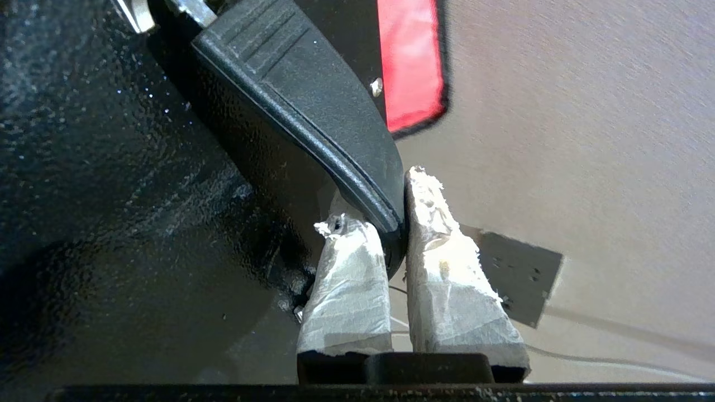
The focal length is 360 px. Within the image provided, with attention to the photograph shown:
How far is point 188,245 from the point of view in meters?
0.095

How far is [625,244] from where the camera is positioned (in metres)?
0.375

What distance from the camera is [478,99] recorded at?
1.108ft

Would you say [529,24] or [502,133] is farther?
[502,133]

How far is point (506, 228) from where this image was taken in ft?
1.435

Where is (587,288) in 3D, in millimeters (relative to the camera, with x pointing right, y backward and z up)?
(283, -447, -107)

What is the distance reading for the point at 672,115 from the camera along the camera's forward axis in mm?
273

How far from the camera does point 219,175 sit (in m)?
0.097

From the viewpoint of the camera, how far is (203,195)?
9.4 cm

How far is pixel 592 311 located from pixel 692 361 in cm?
12.1

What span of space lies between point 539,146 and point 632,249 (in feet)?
0.516

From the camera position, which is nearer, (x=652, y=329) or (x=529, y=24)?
(x=529, y=24)

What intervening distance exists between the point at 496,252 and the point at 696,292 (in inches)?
7.85

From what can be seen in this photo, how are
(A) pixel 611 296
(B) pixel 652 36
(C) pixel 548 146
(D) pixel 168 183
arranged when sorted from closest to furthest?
(D) pixel 168 183 < (B) pixel 652 36 < (C) pixel 548 146 < (A) pixel 611 296

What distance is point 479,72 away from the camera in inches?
12.56

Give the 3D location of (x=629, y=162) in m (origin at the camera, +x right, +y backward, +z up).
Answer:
(0.235, -0.313, 0.035)

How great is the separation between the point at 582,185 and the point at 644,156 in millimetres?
57

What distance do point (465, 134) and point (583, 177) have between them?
4.67 inches

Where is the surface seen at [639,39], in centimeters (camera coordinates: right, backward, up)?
(19.5, -25.0, 11.4)

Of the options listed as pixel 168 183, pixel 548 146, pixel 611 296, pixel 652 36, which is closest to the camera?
pixel 168 183

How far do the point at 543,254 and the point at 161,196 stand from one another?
444mm

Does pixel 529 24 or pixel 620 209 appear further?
pixel 620 209

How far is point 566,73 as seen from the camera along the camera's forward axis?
0.286 meters
